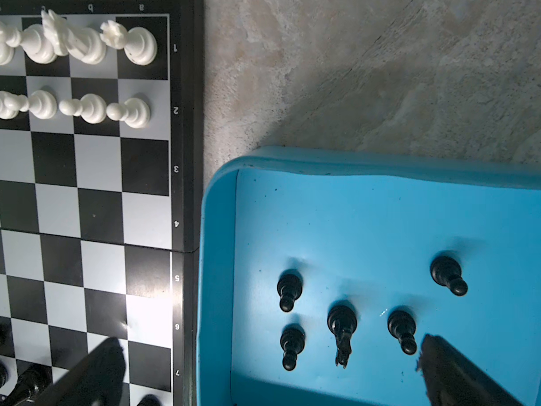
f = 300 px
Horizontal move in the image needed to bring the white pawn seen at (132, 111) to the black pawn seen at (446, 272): right.
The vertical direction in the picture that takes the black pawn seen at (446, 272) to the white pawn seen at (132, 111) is up.
